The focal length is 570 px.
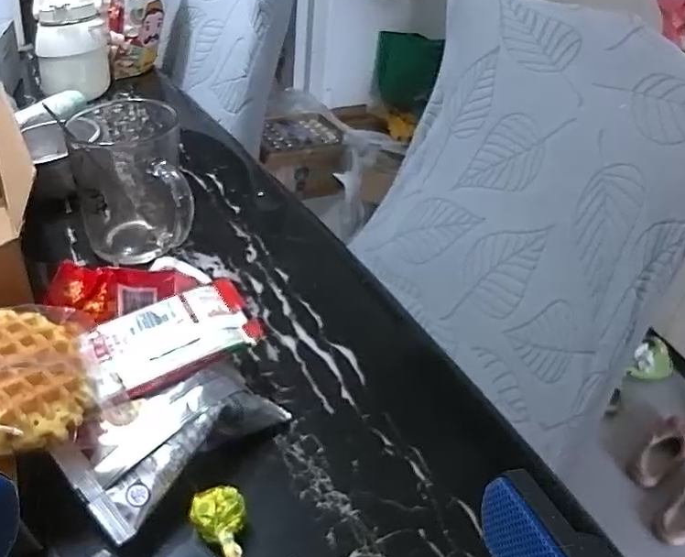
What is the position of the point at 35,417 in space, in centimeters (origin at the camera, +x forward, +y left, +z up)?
(21.6, 13.3, -6.1)

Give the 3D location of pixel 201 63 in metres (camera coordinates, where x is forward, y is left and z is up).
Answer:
(0.793, 0.203, 0.328)

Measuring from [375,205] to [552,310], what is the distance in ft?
3.788

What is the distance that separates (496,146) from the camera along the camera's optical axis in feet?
2.230

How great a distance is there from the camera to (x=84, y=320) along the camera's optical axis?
0.296 meters

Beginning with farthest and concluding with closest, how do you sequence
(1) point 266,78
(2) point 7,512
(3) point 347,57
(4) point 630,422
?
1. (3) point 347,57
2. (4) point 630,422
3. (1) point 266,78
4. (2) point 7,512

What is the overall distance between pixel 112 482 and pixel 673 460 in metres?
1.375

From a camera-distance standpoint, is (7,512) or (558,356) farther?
(558,356)

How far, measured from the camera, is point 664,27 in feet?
3.904

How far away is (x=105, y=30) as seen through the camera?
0.652 m

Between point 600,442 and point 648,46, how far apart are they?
1033mm

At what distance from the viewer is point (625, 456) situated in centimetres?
125.7

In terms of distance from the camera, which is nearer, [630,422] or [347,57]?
[630,422]

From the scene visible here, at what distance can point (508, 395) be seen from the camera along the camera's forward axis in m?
0.637

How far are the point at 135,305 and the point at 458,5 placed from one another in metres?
0.607

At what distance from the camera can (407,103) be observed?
7.487ft

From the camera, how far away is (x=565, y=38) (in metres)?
0.629

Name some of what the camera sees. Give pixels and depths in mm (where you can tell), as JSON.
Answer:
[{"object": "green lollipop", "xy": [221, 520], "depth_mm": 237}, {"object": "bagged waffle", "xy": [1, 381], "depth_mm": 220}, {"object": "glass mug", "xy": [128, 191]}, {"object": "silver pouch", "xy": [160, 451], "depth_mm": 248}, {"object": "red-and-white bar", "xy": [169, 335], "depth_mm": 294}]
